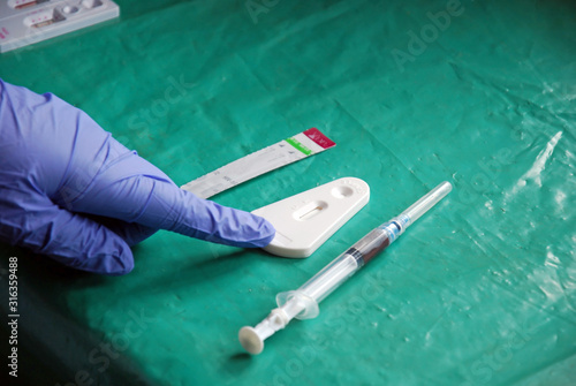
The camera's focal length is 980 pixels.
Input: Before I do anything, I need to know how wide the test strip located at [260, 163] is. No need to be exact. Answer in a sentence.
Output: Side to side, the width of the test strip located at [260, 163] is about 13 mm.
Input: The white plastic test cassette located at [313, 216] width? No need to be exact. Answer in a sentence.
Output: Measured across, the white plastic test cassette located at [313, 216] comes to 30 mm.
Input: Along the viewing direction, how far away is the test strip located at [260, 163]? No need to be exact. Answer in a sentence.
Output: From where the picture was taken, the test strip located at [260, 163] is about 592 mm away.
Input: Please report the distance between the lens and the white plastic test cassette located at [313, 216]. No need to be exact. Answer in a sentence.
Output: The z-distance from the camera to the white plastic test cassette located at [313, 216] is 554 mm.
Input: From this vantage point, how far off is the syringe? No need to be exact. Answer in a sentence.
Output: The distance between the lens and the syringe is 517 mm.
